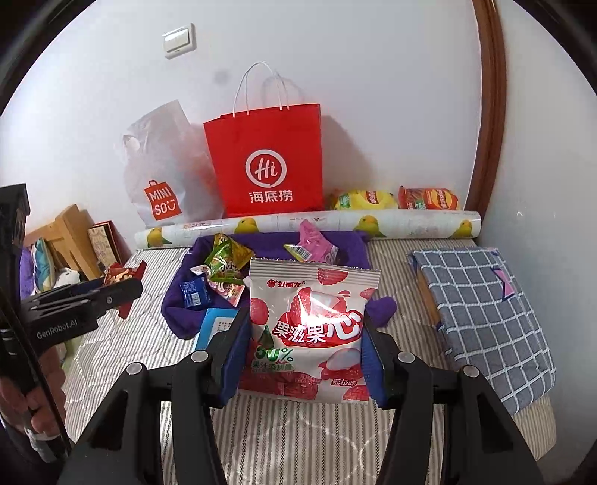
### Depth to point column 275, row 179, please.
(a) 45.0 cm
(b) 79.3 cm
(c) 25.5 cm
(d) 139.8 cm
(a) 45.0 cm

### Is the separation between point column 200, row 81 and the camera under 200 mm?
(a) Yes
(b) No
(b) No

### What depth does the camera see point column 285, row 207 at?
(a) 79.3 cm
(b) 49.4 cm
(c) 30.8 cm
(b) 49.4 cm

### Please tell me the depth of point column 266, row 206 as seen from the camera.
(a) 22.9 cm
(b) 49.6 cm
(b) 49.6 cm

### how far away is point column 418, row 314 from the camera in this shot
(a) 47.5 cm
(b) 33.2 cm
(b) 33.2 cm

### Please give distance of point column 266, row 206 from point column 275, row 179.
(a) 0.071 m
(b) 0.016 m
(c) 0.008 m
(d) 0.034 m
(a) 0.071 m

